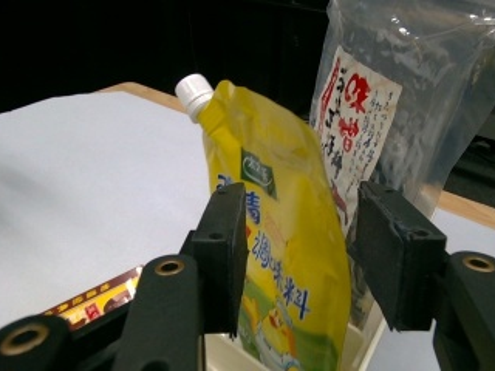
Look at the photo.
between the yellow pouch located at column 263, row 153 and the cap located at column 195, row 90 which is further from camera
The cap is deeper.
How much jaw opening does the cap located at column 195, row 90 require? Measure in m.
Roughly 0.020 m.
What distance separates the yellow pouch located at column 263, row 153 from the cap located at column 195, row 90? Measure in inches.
Around 2.5 in.
